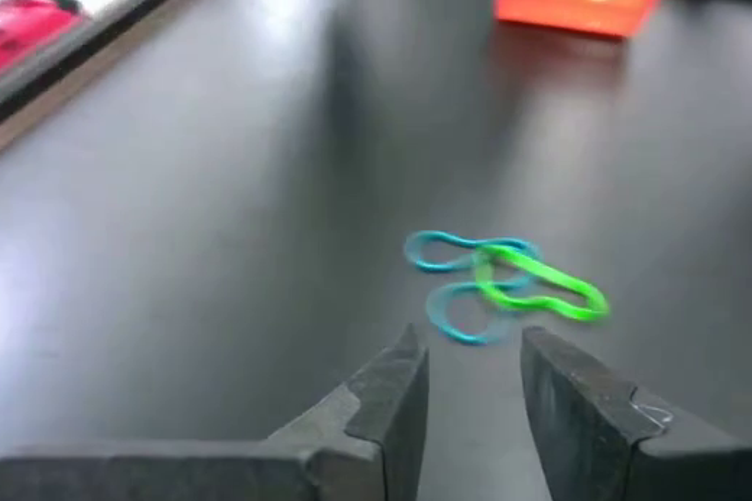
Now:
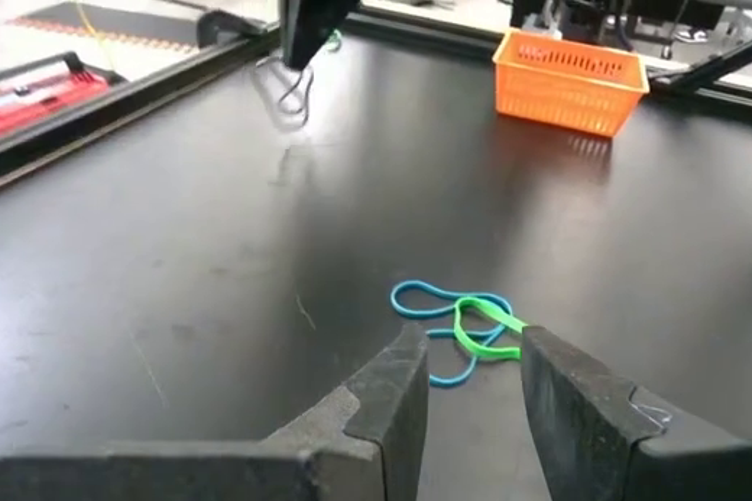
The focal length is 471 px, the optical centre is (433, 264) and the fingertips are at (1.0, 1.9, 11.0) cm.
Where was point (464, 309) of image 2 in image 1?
[486, 258]
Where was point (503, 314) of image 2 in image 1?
[530, 261]
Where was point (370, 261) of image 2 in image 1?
[375, 208]
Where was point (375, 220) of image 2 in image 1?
[378, 163]
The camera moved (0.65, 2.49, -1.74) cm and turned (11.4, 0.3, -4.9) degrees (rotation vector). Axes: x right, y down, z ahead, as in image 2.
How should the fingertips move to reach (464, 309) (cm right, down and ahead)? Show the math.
Same point in image 1: (486, 258)
Lens distortion: small
With the camera's turn undone = (486, 258) rotated by (-11.4, -0.3, 4.9) degrees = (481, 357)
Parallax in y = 357 - 309 = 48 px
Pixels from centre = 357 - 264 = 93 px
Depth = (focal length * move down - pixels from centre * move ahead) / parallax = (471 * 2.49 - 93 * (-1.74)) / 48 = (1172.79 - (-161.82)) / 48 = 1334.61 / 48 = 27.8 cm
Right of the camera = (x - centre x) * depth / focal length = (464 - 433) * 27.8 / 471 = 1.8 cm
Down from the camera = (y - centre y) * depth / focal length = (309 - 264) * 27.8 / 471 = 2.7 cm
Offset = (right, down, depth) - fingertips = (1.8, 2.7, 27.8) - (1.0, 1.9, 11.0) = (0.8, 0.8, 16.8) cm
Between the fingers? no
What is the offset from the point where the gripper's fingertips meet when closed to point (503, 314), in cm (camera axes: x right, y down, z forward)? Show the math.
Same point in image 1: (530, 261)
Lens distortion: small
With the camera's turn undone = (530, 261) rotated by (-11.4, -0.3, 4.9) degrees = (525, 364)
Parallax in y = 364 - 314 = 50 px
Pixels from centre = 364 - 264 = 100 px
Depth = (focal length * move down - pixels from centre * move ahead) / parallax = (471 * 2.49 - 100 * (-1.74)) / 50 = (1172.79 - (-174)) / 50 = 1346.79 / 50 = 26.9 cm
Right of the camera = (x - centre x) * depth / focal length = (503 - 433) * 26.9 / 471 = 4.0 cm
Down from the camera = (y - centre y) * depth / focal length = (314 - 264) * 26.9 / 471 = 2.9 cm
Offset = (right, down, depth) - fingertips = (4.0, 2.9, 26.9) - (1.0, 1.9, 11.0) = (3.0, 1.0, 15.9) cm
Between the fingers? no
